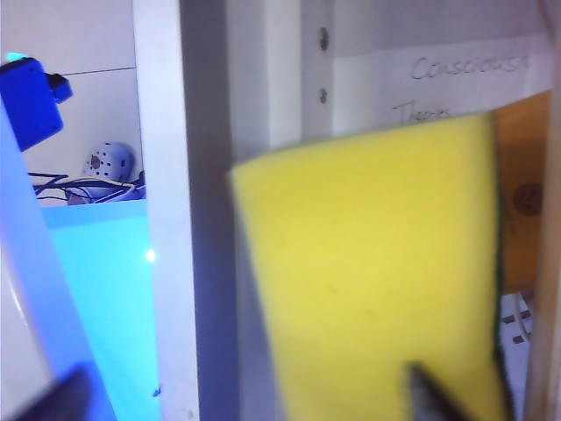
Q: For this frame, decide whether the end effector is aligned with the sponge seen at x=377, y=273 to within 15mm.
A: no
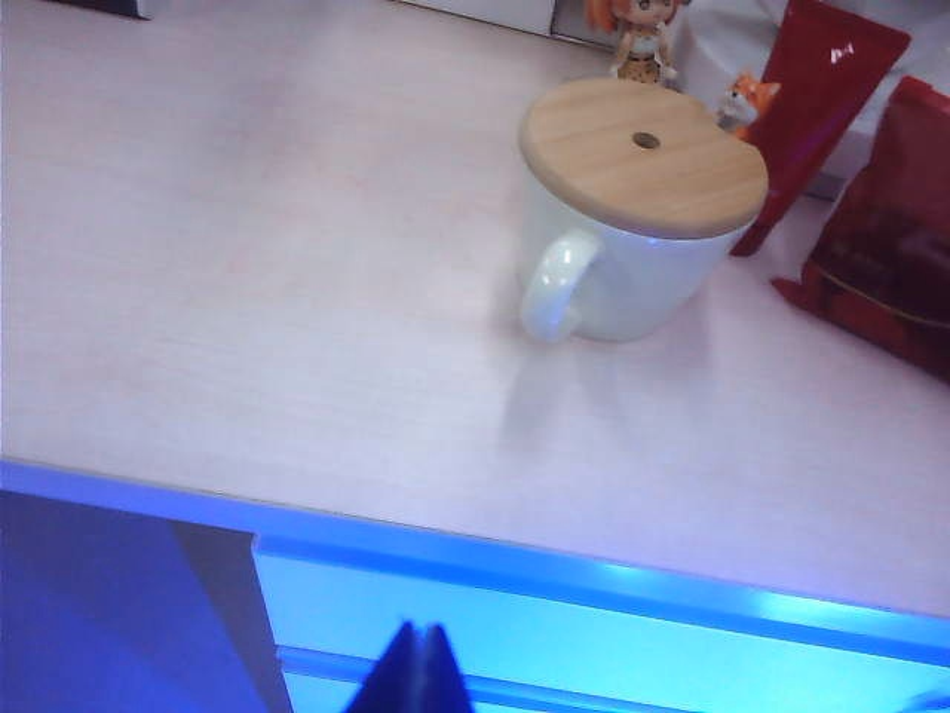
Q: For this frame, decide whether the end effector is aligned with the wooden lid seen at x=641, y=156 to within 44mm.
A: no
